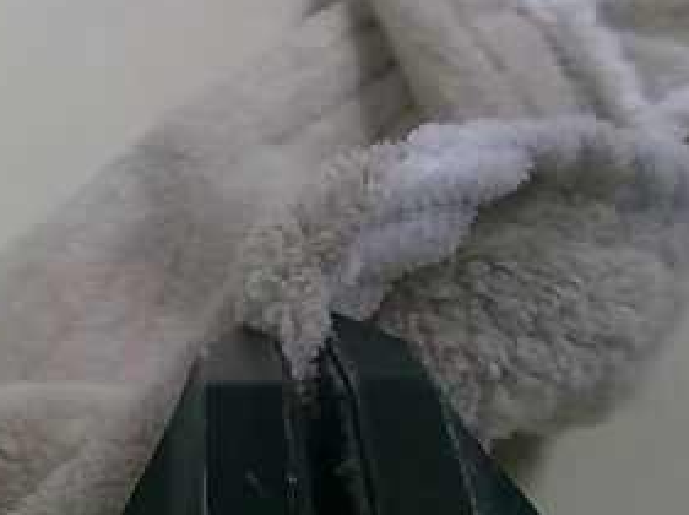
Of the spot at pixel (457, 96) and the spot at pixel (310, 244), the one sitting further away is the spot at pixel (457, 96).
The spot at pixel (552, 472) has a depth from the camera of 14.3 centimeters.
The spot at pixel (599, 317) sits 11.4 centimeters from the camera.
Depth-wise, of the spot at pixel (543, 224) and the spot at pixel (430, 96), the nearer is the spot at pixel (543, 224).
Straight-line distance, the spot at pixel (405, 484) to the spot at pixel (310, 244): 3.0 centimeters.
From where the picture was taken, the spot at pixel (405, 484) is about 6.8 centimeters away.
